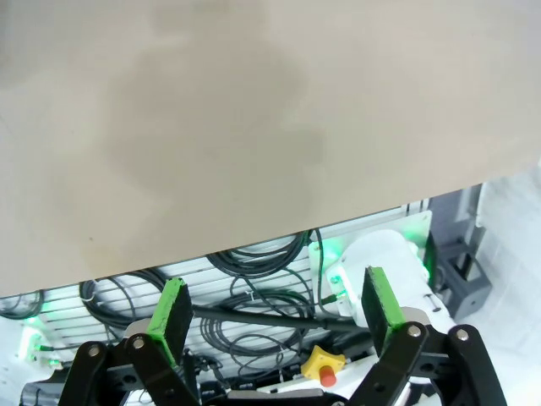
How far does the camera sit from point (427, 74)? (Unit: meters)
Approx. 0.236 meters.

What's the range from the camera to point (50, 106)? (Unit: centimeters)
Approx. 19.3 centimeters.

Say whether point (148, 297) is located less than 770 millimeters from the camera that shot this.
Yes.

